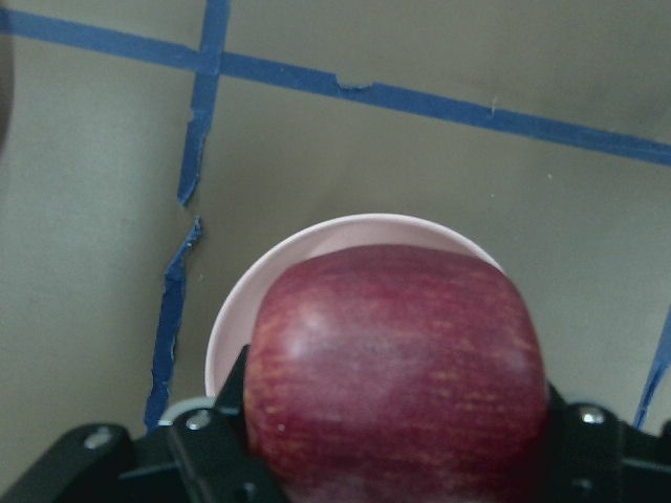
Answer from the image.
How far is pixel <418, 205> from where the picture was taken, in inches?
8.3 inches
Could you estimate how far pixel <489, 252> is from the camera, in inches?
8.4 inches
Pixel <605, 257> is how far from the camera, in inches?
8.6 inches
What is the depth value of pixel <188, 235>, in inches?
8.1 inches
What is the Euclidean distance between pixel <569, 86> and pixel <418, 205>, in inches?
3.3 inches
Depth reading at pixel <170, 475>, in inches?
3.9 inches
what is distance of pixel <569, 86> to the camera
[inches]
8.2 inches
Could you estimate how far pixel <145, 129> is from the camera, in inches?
7.9 inches
